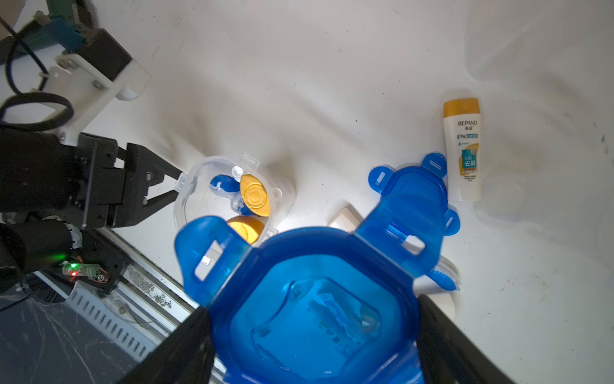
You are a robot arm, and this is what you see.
How far away does pixel (478, 320) sit from the point where this was shot, in millimeters? Approximately 294 mm
Can you tell how far pixel (476, 310) is from the camera, in millimeters? Approximately 294 mm
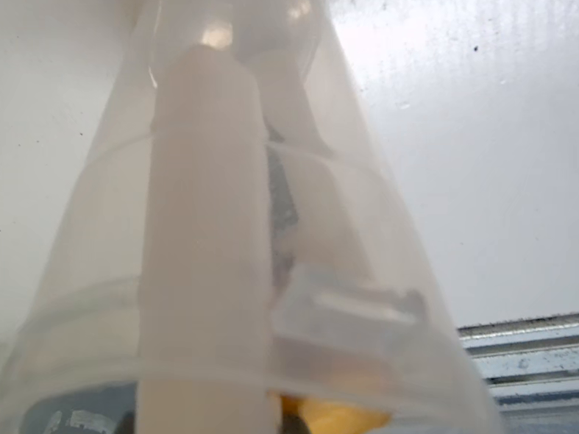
How far away does pixel (12, 133) sit from the point where this was shot, in millimeters? Approximately 198 mm
Can you tell how far pixel (514, 383) is from the camera, in millimeters? Approximately 316 mm
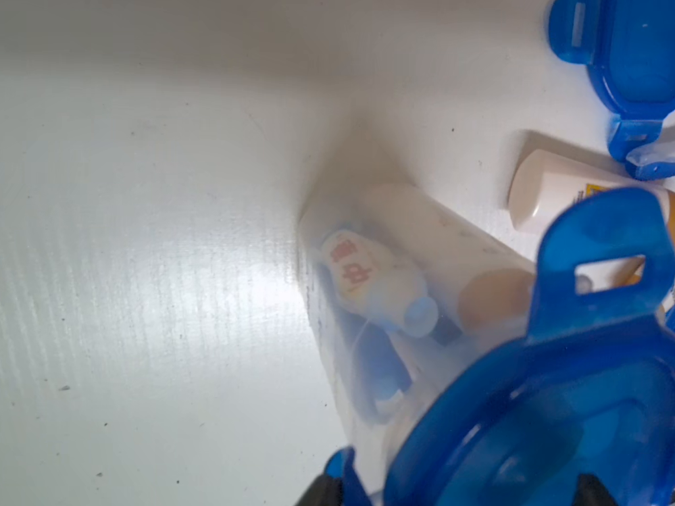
How far away does pixel (557, 465) sit from the point where this was shot, in millimeters? Approximately 86 mm
Can you tell how far pixel (529, 462) is from the camera, in millimeters? Approximately 83 mm
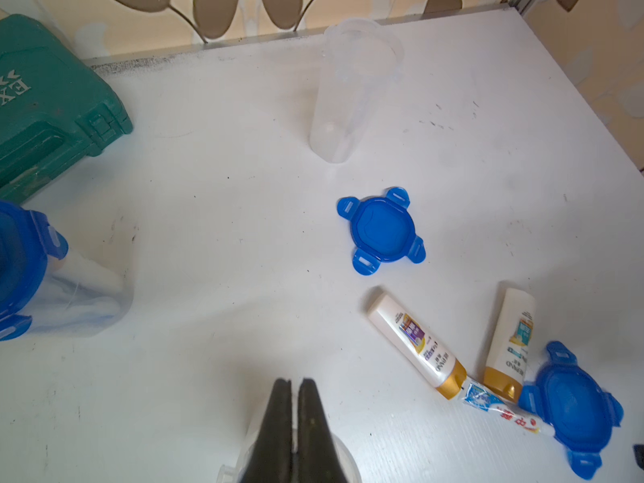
How far away does the empty jar located at (353, 92) sit from the point where this was shot, in millimeters? Approximately 283 mm
Can you tell how far pixel (389, 348) is from the camera, in millimeters? Approximately 323 mm
